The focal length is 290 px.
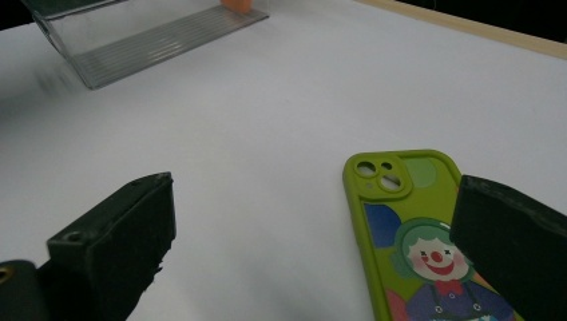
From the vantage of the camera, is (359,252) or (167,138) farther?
(167,138)

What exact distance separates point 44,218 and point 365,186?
219mm

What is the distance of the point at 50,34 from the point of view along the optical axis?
27.3cm

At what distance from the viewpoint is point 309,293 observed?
15.5cm

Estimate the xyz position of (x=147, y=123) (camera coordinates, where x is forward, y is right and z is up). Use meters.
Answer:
(0.261, -0.122, 0.033)

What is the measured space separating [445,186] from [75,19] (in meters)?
0.362

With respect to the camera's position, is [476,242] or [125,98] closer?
[476,242]

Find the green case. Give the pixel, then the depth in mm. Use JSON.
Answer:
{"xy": [415, 234], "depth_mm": 162}

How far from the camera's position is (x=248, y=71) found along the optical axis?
31.1cm

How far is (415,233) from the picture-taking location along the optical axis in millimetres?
163

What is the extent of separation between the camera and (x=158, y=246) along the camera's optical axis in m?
0.077

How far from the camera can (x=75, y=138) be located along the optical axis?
0.253m

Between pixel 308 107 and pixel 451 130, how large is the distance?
0.119m

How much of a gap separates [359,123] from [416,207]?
93 millimetres

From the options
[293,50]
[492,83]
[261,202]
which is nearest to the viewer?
[261,202]

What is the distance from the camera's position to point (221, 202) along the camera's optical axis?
7.79 inches

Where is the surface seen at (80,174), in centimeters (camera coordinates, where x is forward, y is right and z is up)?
(22.4, -15.7, -1.1)

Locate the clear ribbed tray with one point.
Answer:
[154,34]

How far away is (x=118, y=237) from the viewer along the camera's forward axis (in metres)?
0.061
